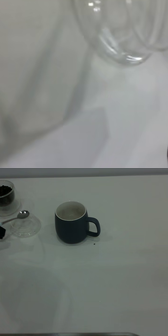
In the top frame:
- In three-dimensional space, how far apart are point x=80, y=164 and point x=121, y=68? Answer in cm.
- 6.3 cm
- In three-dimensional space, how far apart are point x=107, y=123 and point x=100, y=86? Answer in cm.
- 2.4 cm
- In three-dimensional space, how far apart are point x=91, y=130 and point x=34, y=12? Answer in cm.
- 7.1 cm
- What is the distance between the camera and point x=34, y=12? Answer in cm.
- 11.4 cm
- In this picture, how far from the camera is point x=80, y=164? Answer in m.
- 0.143 m
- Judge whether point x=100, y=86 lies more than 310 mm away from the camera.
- no
